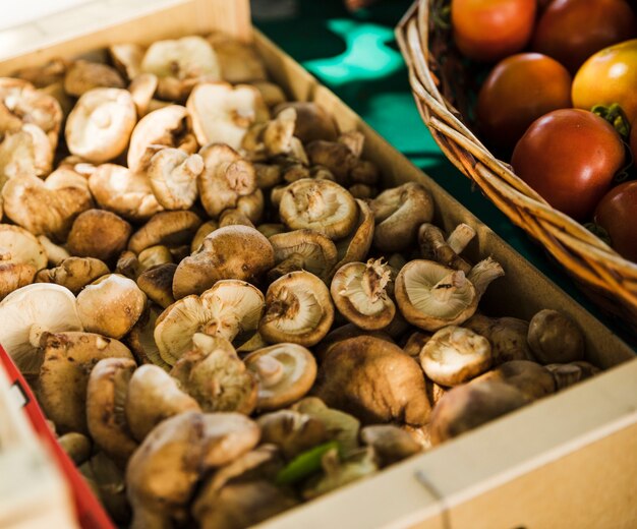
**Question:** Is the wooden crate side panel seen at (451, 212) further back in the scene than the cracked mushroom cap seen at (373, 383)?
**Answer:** Yes

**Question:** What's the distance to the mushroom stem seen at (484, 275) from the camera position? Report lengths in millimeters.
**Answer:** 695

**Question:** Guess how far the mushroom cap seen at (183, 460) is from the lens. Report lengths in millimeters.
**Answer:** 548

